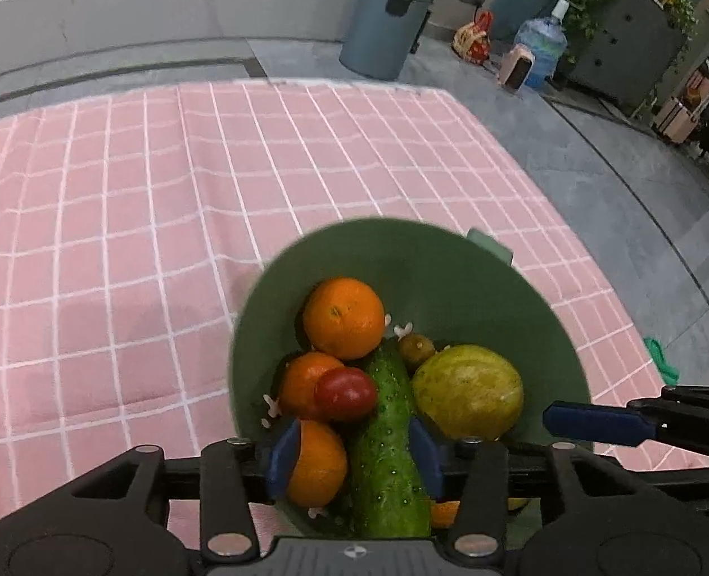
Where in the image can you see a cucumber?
(388,443)

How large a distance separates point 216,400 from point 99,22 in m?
1.52

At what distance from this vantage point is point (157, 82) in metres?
1.08

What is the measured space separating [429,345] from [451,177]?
226mm

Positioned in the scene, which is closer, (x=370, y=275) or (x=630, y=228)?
(x=370, y=275)

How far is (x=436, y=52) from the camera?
1804 millimetres

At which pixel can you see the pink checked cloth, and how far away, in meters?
(70,262), 0.237 meters

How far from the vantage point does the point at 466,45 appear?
1.82m

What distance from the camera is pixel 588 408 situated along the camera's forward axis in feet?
0.53

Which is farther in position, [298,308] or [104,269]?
[104,269]

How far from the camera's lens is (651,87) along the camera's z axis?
7.642 ft

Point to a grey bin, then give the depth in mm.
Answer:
[385, 24], 1221 mm

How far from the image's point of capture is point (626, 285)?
1.15 m

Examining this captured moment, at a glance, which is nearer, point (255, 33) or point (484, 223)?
point (484, 223)

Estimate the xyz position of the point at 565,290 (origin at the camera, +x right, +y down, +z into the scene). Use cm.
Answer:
(20.3, -0.1, 36.6)

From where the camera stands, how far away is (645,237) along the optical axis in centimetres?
140.0

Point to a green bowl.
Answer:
[464,262]

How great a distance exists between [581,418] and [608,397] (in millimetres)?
191

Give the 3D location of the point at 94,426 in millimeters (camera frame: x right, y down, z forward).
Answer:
(-141, 72, 186)

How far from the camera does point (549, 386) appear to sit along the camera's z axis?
0.23 m

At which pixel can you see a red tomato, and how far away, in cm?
[346, 394], 18.2 cm

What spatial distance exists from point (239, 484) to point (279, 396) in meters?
0.13

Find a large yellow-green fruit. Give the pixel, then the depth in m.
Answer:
[467, 391], 0.206 m
